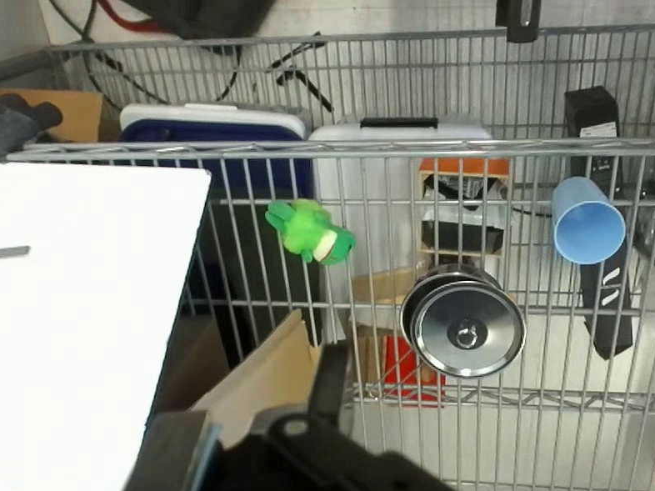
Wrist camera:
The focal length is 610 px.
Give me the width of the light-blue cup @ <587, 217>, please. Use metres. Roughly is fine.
0.05 m

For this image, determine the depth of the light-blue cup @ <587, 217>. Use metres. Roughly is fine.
0.45 m

